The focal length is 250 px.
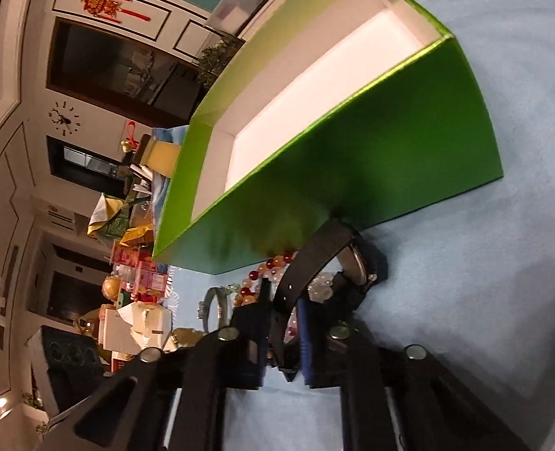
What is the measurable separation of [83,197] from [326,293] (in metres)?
4.26

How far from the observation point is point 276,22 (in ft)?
0.60

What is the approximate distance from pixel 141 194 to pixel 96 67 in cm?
395.7

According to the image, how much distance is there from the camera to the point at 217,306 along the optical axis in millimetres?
248

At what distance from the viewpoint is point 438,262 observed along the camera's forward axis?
92 mm

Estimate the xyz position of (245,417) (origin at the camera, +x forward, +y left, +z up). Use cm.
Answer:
(15.9, 2.7, -15.6)

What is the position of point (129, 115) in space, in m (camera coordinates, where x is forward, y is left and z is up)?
(2.151, 1.591, 1.168)

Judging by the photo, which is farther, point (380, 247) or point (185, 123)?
point (185, 123)

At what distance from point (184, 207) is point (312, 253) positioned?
0.20 metres

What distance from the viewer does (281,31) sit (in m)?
0.19

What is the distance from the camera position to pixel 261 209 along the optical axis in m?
0.11

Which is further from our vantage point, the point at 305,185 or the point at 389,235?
the point at 389,235

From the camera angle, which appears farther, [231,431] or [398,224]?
[231,431]

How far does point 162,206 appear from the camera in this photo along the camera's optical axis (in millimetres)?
464

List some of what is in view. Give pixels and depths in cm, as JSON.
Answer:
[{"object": "black watch", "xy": [328, 258], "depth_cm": 10.2}]

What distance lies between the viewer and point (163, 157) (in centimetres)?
43.1

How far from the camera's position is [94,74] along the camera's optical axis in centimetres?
256.2

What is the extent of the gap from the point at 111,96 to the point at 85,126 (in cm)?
52.0
